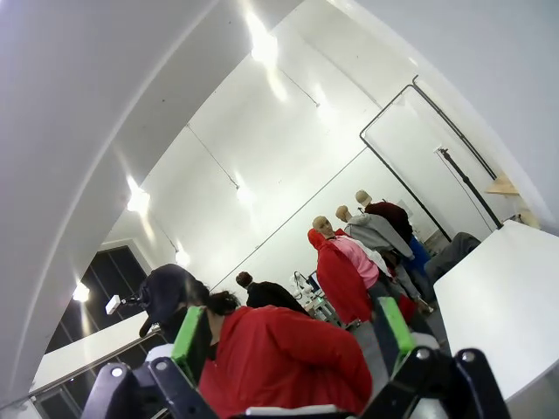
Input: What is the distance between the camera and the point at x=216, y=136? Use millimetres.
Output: About 6566 mm.
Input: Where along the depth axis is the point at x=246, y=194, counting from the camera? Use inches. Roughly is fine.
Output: I'd say 259 in.
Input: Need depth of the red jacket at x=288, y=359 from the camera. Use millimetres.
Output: Close to 850 mm.
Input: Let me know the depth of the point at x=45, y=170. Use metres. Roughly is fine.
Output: Roughly 1.38 m.
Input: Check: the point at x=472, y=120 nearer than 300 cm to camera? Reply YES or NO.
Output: YES.
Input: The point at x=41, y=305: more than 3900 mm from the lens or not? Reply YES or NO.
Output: NO.
